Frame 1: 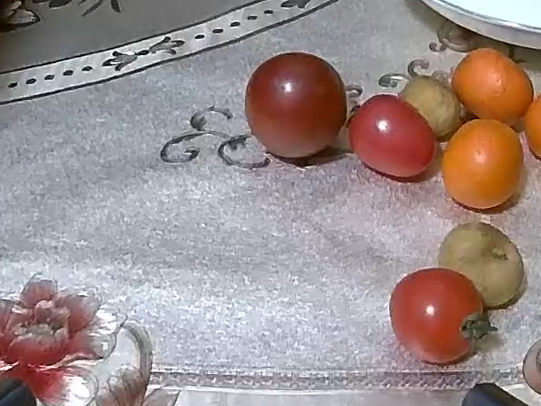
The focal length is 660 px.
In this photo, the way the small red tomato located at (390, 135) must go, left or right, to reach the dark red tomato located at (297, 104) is left.
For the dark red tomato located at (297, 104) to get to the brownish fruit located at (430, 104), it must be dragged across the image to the right.
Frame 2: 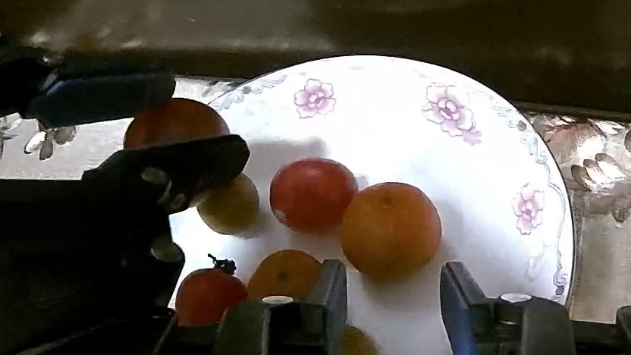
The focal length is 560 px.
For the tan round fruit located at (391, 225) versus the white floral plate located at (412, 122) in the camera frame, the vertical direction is down.
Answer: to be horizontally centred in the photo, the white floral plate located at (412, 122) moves left.
